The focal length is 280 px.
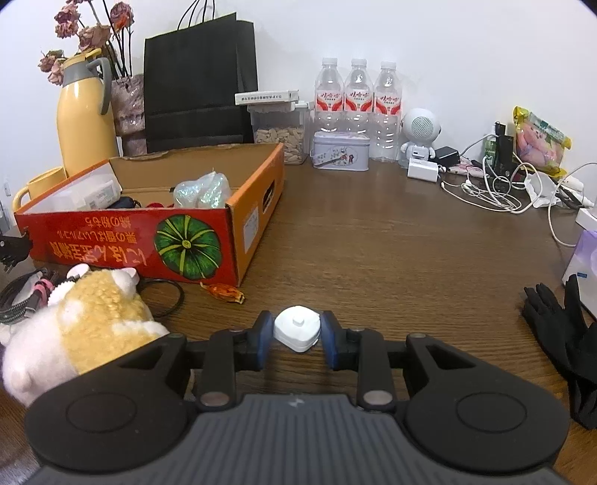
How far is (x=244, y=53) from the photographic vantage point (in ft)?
1.503

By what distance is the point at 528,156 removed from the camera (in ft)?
1.524

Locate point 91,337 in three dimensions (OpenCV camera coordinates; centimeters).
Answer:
(-9.9, 4.2, 10.2)

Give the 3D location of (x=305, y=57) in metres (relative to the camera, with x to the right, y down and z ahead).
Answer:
(0.019, -0.428, 0.515)

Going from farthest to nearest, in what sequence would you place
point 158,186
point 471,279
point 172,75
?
point 172,75 → point 158,186 → point 471,279

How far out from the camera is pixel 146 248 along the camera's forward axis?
0.684 ft

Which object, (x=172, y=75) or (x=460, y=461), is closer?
(x=460, y=461)

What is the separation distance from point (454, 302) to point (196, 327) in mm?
202

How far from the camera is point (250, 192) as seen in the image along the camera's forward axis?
0.734ft

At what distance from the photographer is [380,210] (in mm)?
351

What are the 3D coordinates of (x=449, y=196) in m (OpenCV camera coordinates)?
(0.247, -0.086, 0.401)

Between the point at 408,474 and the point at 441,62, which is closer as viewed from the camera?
the point at 408,474

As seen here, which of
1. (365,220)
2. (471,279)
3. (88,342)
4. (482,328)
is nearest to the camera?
(88,342)

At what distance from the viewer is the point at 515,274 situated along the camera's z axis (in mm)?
225

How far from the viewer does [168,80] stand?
0.482 metres

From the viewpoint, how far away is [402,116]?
52.7 centimetres

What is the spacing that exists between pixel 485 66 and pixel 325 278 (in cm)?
64.4

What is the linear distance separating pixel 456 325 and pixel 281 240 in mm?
186

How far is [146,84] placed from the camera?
0.491 m

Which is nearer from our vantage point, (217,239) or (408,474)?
(408,474)

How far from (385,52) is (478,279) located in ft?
1.726

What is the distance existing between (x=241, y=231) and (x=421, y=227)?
217 mm

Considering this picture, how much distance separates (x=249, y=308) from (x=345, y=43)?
0.587 m
